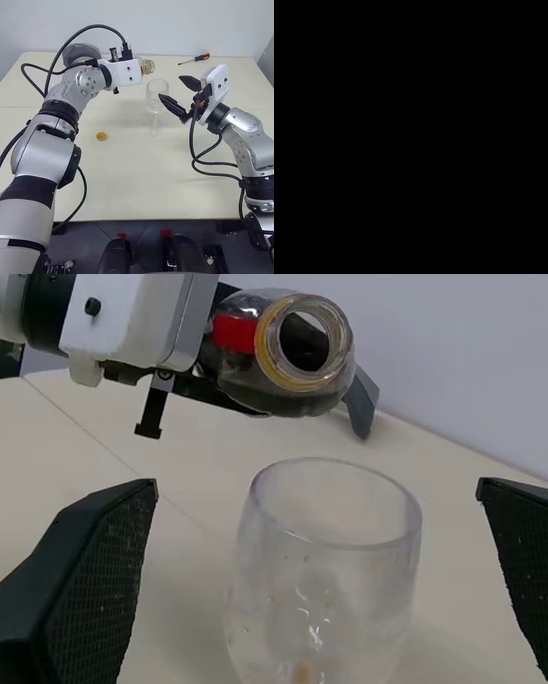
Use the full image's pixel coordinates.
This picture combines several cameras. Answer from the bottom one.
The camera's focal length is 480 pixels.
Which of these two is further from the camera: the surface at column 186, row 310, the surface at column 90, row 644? surface at column 186, row 310
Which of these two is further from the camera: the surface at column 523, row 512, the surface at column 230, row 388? surface at column 230, row 388
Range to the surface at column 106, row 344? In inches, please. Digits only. 5.8
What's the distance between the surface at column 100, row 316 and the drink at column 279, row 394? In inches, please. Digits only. 2.5
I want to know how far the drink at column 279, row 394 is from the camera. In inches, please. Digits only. 6.4
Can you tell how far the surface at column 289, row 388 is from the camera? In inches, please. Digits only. 6.2
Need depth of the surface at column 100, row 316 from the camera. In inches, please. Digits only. 5.9
